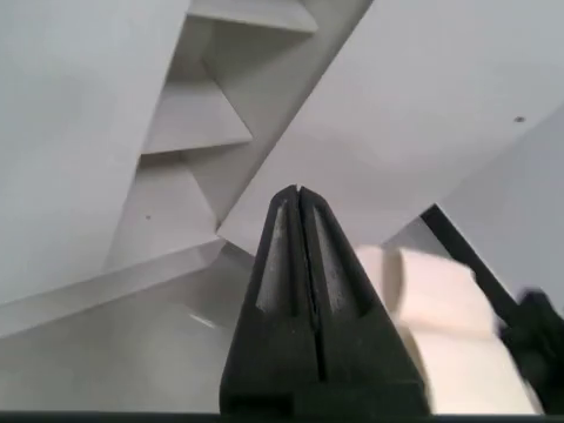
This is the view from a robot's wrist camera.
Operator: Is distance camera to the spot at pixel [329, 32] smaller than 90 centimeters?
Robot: Yes.
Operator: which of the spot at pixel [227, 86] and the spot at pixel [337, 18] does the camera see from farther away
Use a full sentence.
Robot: Of the spot at pixel [227, 86] and the spot at pixel [337, 18], the more remote from the camera is the spot at pixel [227, 86].
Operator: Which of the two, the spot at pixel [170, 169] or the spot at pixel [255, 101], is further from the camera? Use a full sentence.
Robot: Of the spot at pixel [170, 169] and the spot at pixel [255, 101], the one with the larger depth is the spot at pixel [170, 169].
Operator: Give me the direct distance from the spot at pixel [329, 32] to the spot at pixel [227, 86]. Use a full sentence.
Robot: The distance of the spot at pixel [329, 32] from the spot at pixel [227, 86] is about 17.0 centimeters.
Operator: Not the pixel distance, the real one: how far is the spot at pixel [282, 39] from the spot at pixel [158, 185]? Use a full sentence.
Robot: Taking depth into account, the spot at pixel [282, 39] and the spot at pixel [158, 185] are 28.3 centimeters apart.
